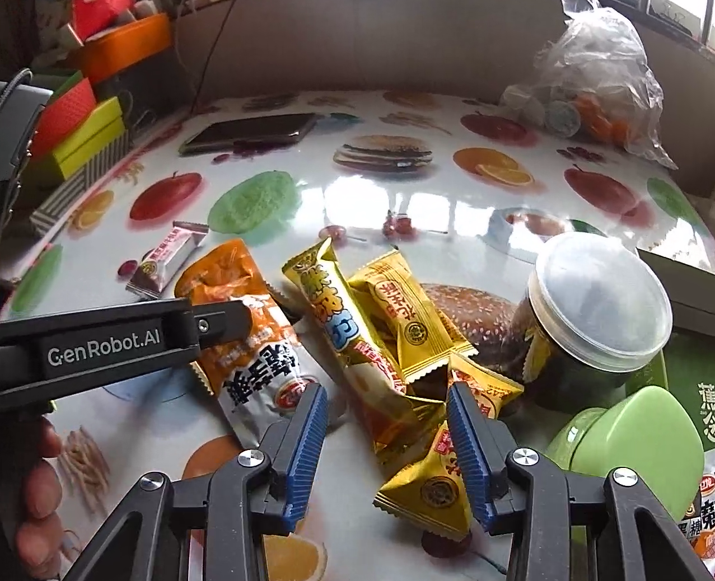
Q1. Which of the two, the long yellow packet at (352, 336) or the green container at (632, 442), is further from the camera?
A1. long yellow packet

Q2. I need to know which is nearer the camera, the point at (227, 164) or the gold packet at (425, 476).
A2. gold packet at (425, 476)

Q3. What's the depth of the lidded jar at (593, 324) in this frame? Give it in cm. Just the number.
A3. 10.5

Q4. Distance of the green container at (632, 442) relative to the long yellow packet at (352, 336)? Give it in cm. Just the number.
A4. 12.0

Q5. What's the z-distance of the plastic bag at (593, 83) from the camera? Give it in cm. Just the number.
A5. 28.1

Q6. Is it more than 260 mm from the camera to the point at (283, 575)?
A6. No

